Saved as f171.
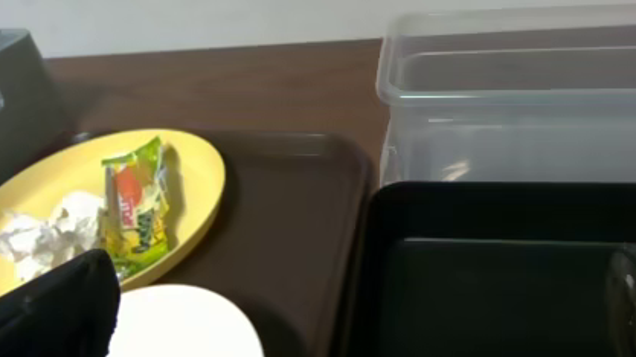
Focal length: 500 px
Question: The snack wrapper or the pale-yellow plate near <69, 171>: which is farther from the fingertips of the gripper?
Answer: pale-yellow plate

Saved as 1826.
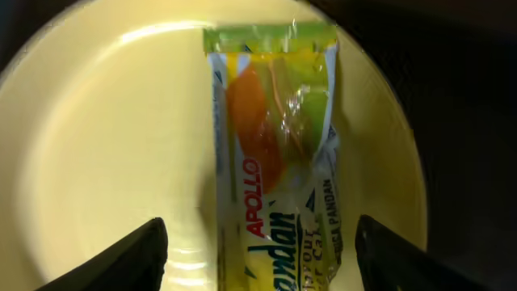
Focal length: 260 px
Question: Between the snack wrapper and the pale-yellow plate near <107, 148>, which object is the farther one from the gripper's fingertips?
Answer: pale-yellow plate

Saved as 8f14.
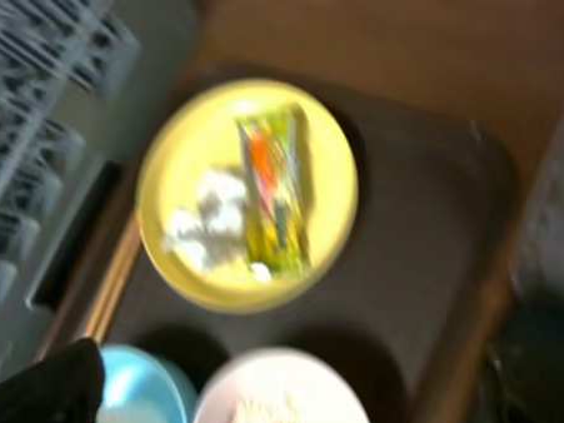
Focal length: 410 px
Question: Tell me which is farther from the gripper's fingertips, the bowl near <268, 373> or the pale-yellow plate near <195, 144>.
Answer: pale-yellow plate

